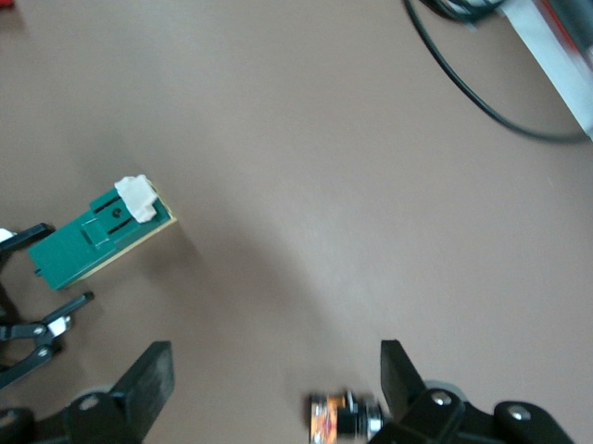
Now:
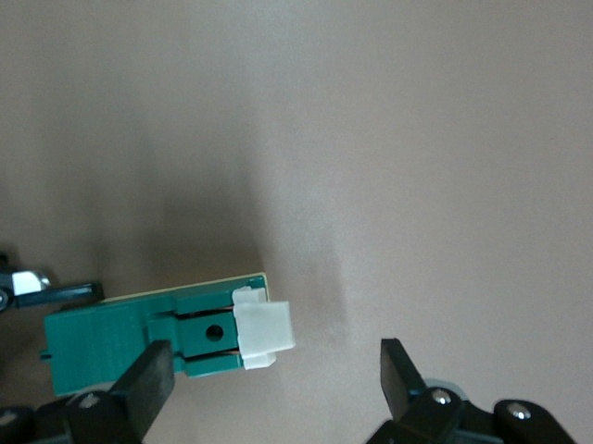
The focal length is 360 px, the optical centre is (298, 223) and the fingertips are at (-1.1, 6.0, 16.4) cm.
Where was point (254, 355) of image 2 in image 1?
[138, 212]
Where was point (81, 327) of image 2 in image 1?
[49, 247]
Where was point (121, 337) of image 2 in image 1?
[73, 242]
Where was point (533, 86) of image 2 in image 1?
out of view
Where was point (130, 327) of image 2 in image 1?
[76, 235]
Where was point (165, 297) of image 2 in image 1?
[89, 211]
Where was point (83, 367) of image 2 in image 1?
[60, 267]
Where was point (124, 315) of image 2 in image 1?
[70, 231]
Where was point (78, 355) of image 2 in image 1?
[54, 262]
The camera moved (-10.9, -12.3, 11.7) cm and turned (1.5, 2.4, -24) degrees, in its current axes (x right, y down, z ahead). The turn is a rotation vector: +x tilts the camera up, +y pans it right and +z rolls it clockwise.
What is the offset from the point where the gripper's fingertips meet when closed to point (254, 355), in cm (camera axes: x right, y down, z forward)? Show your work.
In image 1: (138, 212)
Lens distortion: small
With the camera's turn undone = (138, 212) rotated by (-1.5, -2.4, 24) degrees = (137, 153)
Disparity in y = 153 - 355 = -202 px
Pixels from centre = 153 - 223 = -70 px
Depth = (focal length * move down - pixels from centre * move ahead) / disparity = (360 * (-12.3) - (-70) * 11.7) / (-202) = (-4428 - (-819)) / (-202) = -3609 / (-202) = 17.9 cm
Right of the camera = (x - centre x) * depth / focal length = (254 - 298) * 17.9 / 360 = -2.2 cm
Down from the camera = (y - centre y) * depth / focal length = (355 - 223) * 17.9 / 360 = 6.6 cm
Offset = (right, down, depth) - fingertips = (-2.2, 6.6, 17.9) - (-1.1, 6.0, 16.4) = (-1.1, 0.6, 1.5) cm
Between the fingers? maybe
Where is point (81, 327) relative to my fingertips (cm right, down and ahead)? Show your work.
In image 1: (49, 247)
Lens distortion: small
With the camera's turn undone = (49, 247) rotated by (-1.5, -2.4, 24) degrees = (37, 147)
Disparity in y = 147 - 327 = -180 px
Pixels from centre = 147 - 223 = -76 px
Depth = (focal length * move down - pixels from centre * move ahead) / disparity = (360 * (-12.3) - (-76) * 11.7) / (-180) = (-4428 - (-889.2)) / (-180) = -3538.8 / (-180) = 19.7 cm
Right of the camera: about -12.1 cm
Down from the camera: about 5.8 cm
Offset = (right, down, depth) - fingertips = (-12.1, 5.8, 19.7) - (-1.1, 6.0, 16.4) = (-11.0, -0.2, 3.3) cm
Between the fingers? no
